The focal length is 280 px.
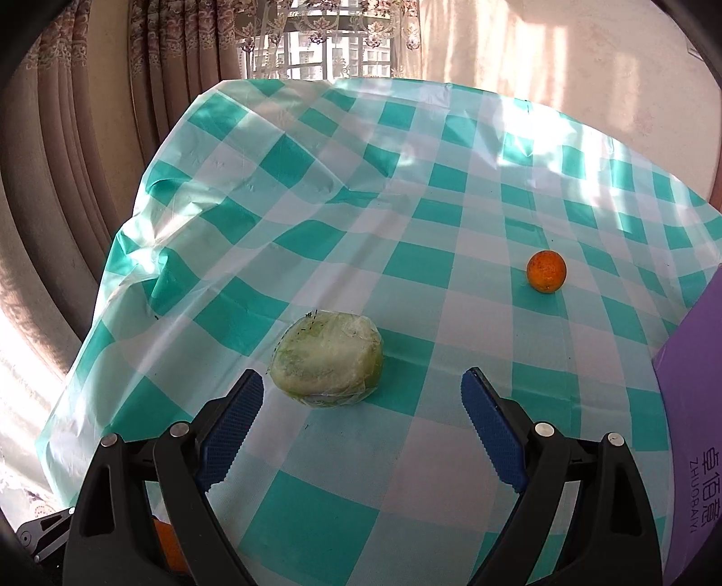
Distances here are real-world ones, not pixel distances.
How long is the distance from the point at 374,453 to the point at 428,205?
0.296 meters

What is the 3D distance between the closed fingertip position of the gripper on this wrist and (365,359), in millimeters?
8

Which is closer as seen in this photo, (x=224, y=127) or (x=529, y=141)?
(x=224, y=127)

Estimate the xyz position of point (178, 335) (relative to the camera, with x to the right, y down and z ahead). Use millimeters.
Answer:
(-130, 26, 165)

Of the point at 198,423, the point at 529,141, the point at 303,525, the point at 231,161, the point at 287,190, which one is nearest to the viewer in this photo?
the point at 198,423

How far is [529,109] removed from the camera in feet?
1.095

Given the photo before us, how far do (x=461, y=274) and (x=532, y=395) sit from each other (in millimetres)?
122

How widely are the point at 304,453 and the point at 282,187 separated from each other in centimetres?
30.0

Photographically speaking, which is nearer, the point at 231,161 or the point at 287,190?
the point at 231,161

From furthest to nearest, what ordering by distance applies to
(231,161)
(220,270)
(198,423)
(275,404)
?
1. (231,161)
2. (220,270)
3. (275,404)
4. (198,423)

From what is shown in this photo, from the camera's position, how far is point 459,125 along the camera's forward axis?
0.390m

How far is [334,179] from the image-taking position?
1.165ft

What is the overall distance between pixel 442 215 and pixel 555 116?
32.8 centimetres

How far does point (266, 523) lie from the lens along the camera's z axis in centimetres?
10.0

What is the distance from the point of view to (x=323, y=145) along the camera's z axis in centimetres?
33.5

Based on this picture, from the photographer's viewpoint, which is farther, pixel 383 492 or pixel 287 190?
pixel 287 190

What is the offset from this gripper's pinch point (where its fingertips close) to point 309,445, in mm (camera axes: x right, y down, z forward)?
(-30, 42, 4)

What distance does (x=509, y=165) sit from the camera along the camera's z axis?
385 millimetres

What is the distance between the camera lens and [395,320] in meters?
0.196

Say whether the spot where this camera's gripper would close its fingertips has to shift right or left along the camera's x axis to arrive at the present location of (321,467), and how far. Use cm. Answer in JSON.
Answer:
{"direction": "left", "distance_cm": 2.2}

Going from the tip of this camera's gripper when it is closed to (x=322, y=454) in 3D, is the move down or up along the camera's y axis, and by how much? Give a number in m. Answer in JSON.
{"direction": "down", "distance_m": 0.046}

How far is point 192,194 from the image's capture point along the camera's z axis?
266 millimetres

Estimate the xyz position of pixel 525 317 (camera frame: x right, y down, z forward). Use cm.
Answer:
(12.8, 1.4, 19.4)

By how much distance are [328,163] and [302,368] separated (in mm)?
303

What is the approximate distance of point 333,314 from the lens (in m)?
0.163

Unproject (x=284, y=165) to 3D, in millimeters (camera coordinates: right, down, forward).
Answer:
(-97, -166, 307)

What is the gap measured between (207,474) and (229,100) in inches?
14.79
